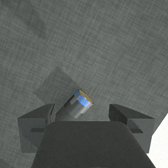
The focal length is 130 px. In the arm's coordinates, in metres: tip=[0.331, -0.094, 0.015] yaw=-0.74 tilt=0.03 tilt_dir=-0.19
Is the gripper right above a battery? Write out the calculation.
Battery: pixel (74, 107)
Where the gripper would land: (79, 99)
Gap right in the image: about -0.008 m
Gap up in the image: about -0.012 m
Image right, in the arm's axes = (cos(yaw), sin(yaw)) = (cos(-0.74), sin(-0.74)) = (0.738, -0.674)
Image up, in the arm's axes = (-sin(yaw), cos(yaw)) = (0.674, 0.738)
Move = gap right * image right + gap up * image up = -0.008 * (0.738, -0.674) + (-0.012) * (0.674, 0.738) = (-0.014, -0.003) m
Target = tip + move = (0.331, -0.094) + (-0.014, -0.003) = (0.317, -0.097) m
Distance to move = sqrt((-0.014)^2 + (-0.003)^2) = 0.014 m
Lined up (within 0.02 m)? 0.014 < 0.02, so yes
